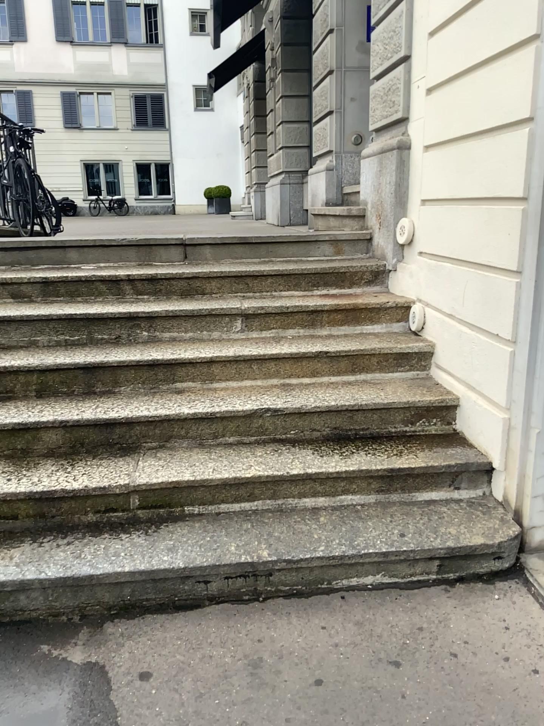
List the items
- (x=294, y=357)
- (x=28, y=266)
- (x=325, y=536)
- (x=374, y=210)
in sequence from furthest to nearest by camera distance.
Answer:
(x=374, y=210) > (x=28, y=266) > (x=294, y=357) > (x=325, y=536)

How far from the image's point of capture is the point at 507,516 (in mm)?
2428

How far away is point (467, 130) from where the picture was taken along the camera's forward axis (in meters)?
2.65

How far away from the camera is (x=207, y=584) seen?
2.18m

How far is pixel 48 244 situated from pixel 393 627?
2.93 meters

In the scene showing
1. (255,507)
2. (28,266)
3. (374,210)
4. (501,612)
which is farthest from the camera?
(374,210)

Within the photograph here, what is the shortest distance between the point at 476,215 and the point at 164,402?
1.63 metres

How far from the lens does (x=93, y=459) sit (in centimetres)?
261

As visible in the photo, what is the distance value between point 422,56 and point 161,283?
74.9 inches

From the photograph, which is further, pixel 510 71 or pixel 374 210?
pixel 374 210

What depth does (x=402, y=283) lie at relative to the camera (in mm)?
3664

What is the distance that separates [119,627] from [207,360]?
4.52ft

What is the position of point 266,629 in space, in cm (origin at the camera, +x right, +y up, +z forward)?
(-2, -93, 204)

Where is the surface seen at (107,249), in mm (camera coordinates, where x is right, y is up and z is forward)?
(-1008, 651, 3725)

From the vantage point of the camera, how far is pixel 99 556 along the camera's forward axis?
221 cm

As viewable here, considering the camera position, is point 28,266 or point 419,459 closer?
point 419,459

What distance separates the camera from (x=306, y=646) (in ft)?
6.41

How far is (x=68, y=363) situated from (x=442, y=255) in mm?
1935

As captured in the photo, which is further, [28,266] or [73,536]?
[28,266]

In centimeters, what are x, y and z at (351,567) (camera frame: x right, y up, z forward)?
(30, -78, 223)

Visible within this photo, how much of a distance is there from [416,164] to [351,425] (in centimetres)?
152

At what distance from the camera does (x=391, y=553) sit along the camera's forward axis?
2.25 m

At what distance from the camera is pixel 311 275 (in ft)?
12.3
